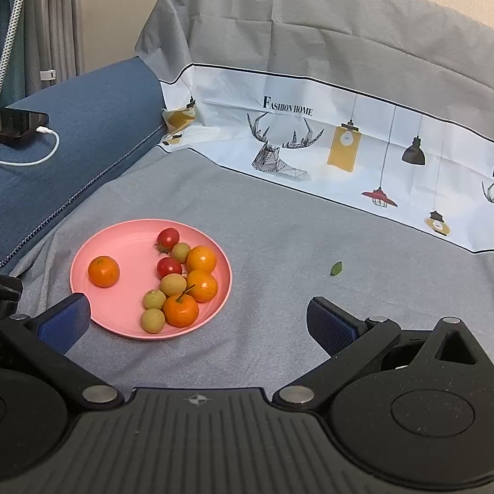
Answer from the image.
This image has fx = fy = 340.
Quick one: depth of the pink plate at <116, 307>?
That's 37.6 cm.

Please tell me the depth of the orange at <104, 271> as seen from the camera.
It's 38.6 cm away.

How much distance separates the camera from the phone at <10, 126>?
The camera is 38.4 cm from the phone at <10, 126>.

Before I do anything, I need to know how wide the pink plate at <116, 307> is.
19.7 cm

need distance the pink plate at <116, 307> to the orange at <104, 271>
Best guess: 4.6 cm.

